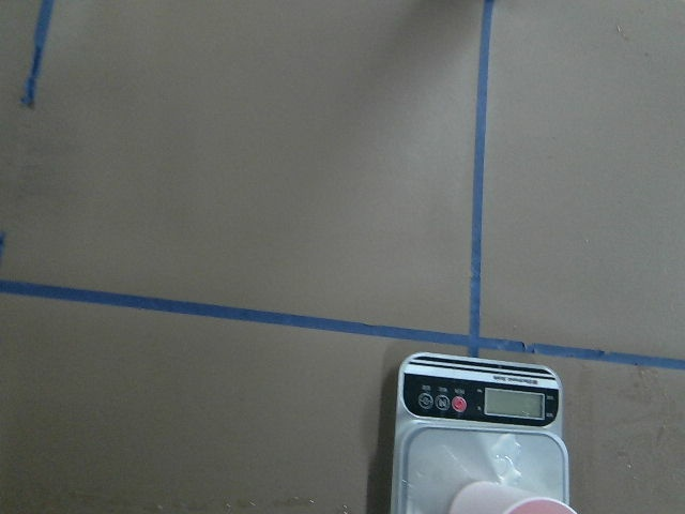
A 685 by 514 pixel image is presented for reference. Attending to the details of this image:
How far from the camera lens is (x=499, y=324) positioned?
470 millimetres

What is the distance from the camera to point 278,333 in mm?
435

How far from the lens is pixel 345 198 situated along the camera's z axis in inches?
18.34

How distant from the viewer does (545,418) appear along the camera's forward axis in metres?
0.446

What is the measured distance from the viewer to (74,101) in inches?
17.32

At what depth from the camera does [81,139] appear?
436mm

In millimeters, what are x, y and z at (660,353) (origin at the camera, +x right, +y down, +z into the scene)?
(316, 93, 493)

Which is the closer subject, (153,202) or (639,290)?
(153,202)

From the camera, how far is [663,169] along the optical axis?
52.9 cm

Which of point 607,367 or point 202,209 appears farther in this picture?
point 607,367

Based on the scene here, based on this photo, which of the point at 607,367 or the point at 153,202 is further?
the point at 607,367

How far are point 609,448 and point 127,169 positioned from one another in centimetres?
51.0

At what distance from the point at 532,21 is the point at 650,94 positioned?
0.153 meters

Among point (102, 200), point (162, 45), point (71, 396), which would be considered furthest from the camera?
point (162, 45)

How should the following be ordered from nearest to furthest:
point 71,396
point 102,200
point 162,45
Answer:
point 71,396 < point 102,200 < point 162,45

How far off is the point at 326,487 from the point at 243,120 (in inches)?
13.14

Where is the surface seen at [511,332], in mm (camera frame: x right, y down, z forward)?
(159, 68, 470)

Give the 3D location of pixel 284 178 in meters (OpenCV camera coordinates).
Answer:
(-0.054, -0.075, 0.460)

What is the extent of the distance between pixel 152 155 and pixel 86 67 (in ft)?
0.331

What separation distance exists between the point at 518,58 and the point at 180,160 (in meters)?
0.360

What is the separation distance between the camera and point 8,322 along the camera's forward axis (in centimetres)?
40.1

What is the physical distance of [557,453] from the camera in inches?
17.44
